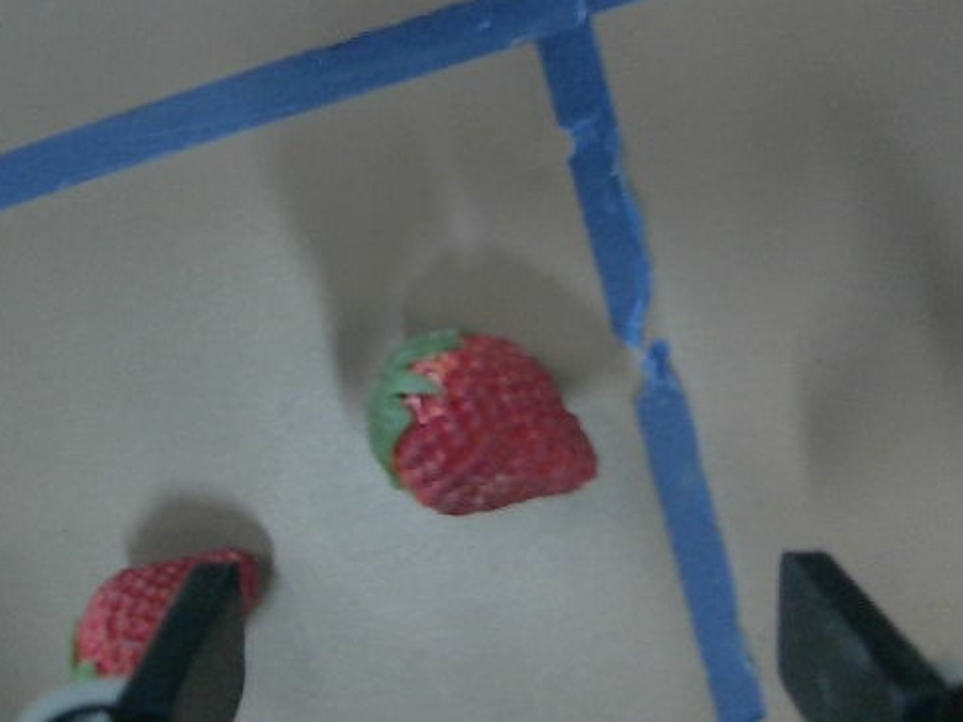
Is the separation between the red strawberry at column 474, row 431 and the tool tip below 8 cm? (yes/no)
yes
